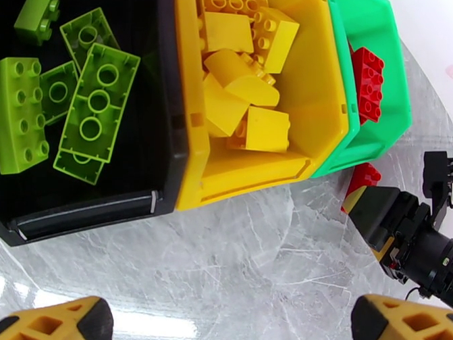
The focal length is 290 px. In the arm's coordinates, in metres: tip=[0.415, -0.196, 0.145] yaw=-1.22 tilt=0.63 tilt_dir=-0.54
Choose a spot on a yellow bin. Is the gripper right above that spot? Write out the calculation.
Yellow bin: at (323, 65)
Going straight down, the gripper lands at: (147, 223)
Gap right in the picture ≈ 0.111 m
Gap up in the picture ≈ 0.119 m
Picture right, in the arm's axes = (cos(yaw), sin(yaw)) = (cos(-1.22), sin(-1.22)) = (0.344, -0.939)
Picture up, in the arm's axes = (-sin(yaw), cos(yaw)) = (0.939, 0.344)
Move = gap right * picture right + gap up * picture up = 0.111 * (0.344, -0.939) + 0.119 * (0.939, 0.344) = (0.150, -0.063) m
Target = tip + move = (0.415, -0.196) + (0.150, -0.063) = (0.565, -0.259) m
Distance to move = sqrt(0.150^2 + (-0.063)^2) = 0.163 m
Lined up (within 0.02 m)? 0.163 >= 0.02, so no
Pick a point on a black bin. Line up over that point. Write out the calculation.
Black bin: at (167, 86)
Going straight down, the gripper lands at: (147, 223)
Gap right in the picture ≈ -0.007 m, after correcting for the viewing angle (in raw pixels, the point is right of the landing spot)
Gap up in the picture ≈ 0.087 m
Picture right, in the arm's axes = (cos(yaw), sin(yaw)) = (cos(-1.22), sin(-1.22)) = (0.344, -0.939)
Picture up, in the arm's axes = (-sin(yaw), cos(yaw)) = (0.939, 0.344)
Move = gap right * picture right + gap up * picture up = -0.007 * (0.344, -0.939) + 0.087 * (0.939, 0.344) = (0.079, 0.037) m
Target = tip + move = (0.415, -0.196) + (0.079, 0.037) = (0.494, -0.159) m
Distance to move = sqrt(0.079^2 + 0.037^2) = 0.087 m
Lined up before moving (within 0.02 m)? 0.087 >= 0.02, so no
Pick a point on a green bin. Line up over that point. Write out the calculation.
Green bin: at (384, 38)
Going straight down, the gripper lands at: (147, 223)
Gap right in the picture ≈ 0.225 m
Gap up in the picture ≈ 0.182 m
Picture right, in the arm's axes = (cos(yaw), sin(yaw)) = (cos(-1.22), sin(-1.22)) = (0.344, -0.939)
Picture up, in the arm's axes = (-sin(yaw), cos(yaw)) = (0.939, 0.344)
Move = gap right * picture right + gap up * picture up = 0.225 * (0.344, -0.939) + 0.182 * (0.939, 0.344) = (0.248, -0.149) m
Target = tip + move = (0.415, -0.196) + (0.248, -0.149) = (0.663, -0.345) m
Distance to move = sqrt(0.248^2 + (-0.149)^2) = 0.289 m
Lined up before moving (within 0.02 m)? 0.289 >= 0.02, so no
